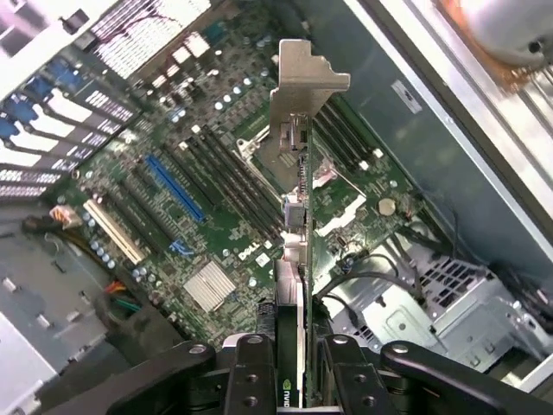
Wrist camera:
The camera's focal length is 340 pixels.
**From where this photo was taken, how far away is pixel (x=168, y=332)? (Unit: cm) Answer in JSON.**
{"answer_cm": 34.6}

**distance pixel (x=435, y=264) and pixel (x=200, y=268)
(Unit: cm) Answer in JSON.**
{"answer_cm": 27.3}

**If I drew a straight line from pixel (x=79, y=31) to pixel (x=181, y=161), how long would it be? (Unit: cm) Answer in JSON.**
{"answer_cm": 16.7}

**Report the depth value at pixel (x=435, y=264). (Unit: cm) Answer in JSON.**
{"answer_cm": 40.0}

**Estimate the distance between the camera and pixel (x=79, y=31). (Unit: cm) Answer in JSON.**
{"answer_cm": 22.6}

**What is the depth value of pixel (x=332, y=273)? (Unit: cm) Answer in JSON.**
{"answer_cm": 38.9}

**Any idea how far pixel (x=332, y=273) is from pixel (x=168, y=332)? (Unit: cm) Answer in JSON.**
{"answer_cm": 18.7}

**How far is pixel (x=181, y=161) from me, looking through this camera? (Unit: cm) Answer in JSON.**
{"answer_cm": 37.8}

